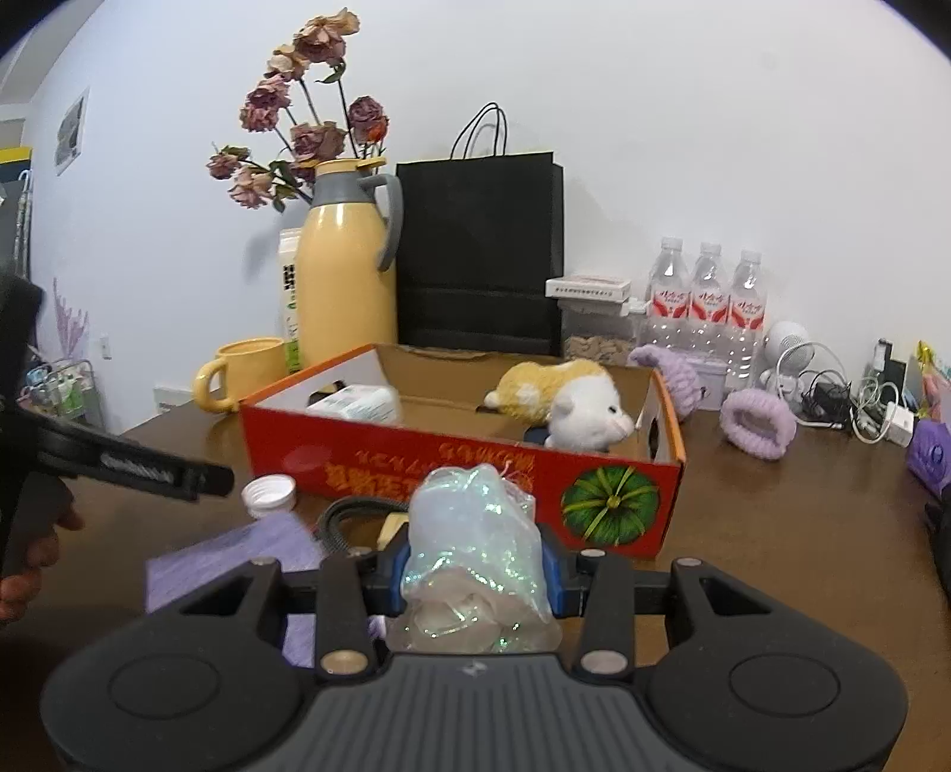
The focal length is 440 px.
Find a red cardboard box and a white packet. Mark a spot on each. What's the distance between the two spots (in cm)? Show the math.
Red cardboard box: at (415, 458), depth ≈ 27.6 cm
White packet: at (356, 404), depth ≈ 34.7 cm
Offset in the image plane ≈ 7.0 cm
Depth offset = 34.7 - 27.6 = 7.1 cm
Straight-line distance = √(offset in the image plane² + depth offset²) = √(7.0² + 7.1²) = 10.0 cm
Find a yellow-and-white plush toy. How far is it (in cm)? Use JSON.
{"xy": [570, 398], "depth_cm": 31.0}
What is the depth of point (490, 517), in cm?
11.3
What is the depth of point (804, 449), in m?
0.408
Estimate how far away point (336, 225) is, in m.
0.483
